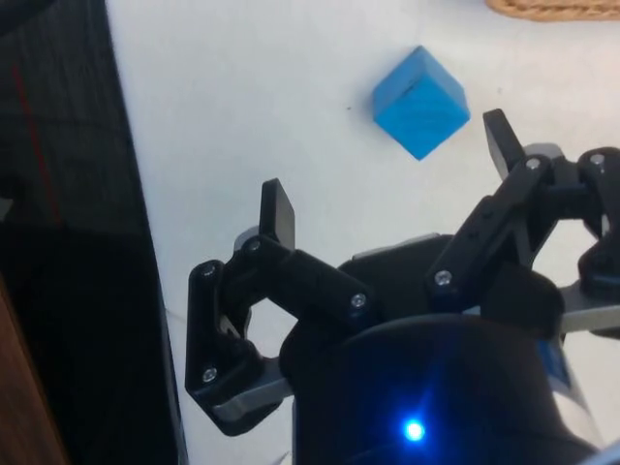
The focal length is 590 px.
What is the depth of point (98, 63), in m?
1.364
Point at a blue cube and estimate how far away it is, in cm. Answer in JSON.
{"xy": [420, 102], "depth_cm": 40.6}
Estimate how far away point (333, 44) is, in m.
0.439
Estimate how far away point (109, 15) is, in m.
0.444
